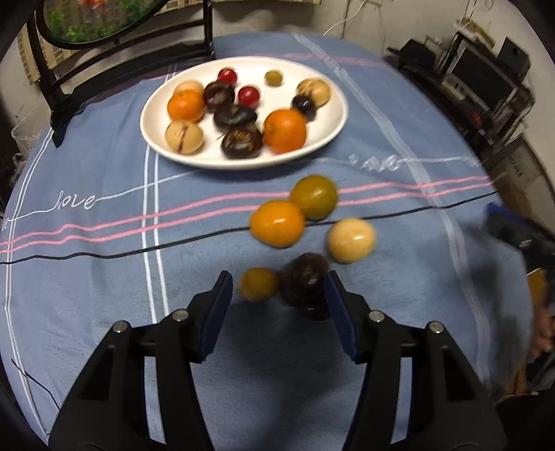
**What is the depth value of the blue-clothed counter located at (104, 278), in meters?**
0.143 m.

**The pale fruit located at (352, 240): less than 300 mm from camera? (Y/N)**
Y.

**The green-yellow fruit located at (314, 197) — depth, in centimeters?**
16.7 cm.

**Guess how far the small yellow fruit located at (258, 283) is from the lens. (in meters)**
0.143 m.

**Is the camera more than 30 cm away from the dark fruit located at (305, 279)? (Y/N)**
N.

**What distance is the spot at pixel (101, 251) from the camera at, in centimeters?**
15.3 cm.

